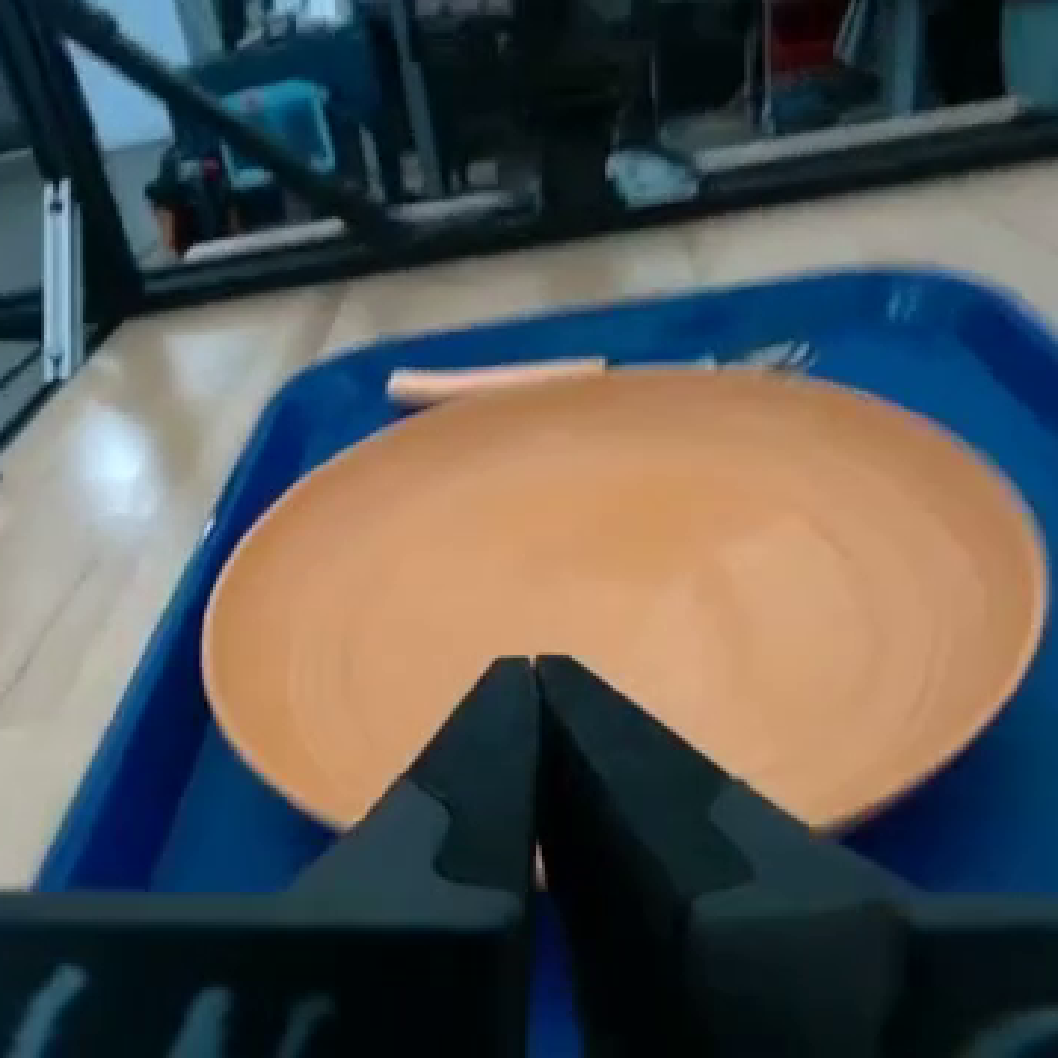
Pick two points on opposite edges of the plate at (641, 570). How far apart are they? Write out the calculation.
Actual size: about 23.5 cm
Opposite edges: (211, 597), (1044, 597)
Apparent size = 1044 - 211 = 833 px
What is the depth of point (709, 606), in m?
0.297
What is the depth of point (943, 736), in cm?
21.1
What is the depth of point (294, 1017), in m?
0.037
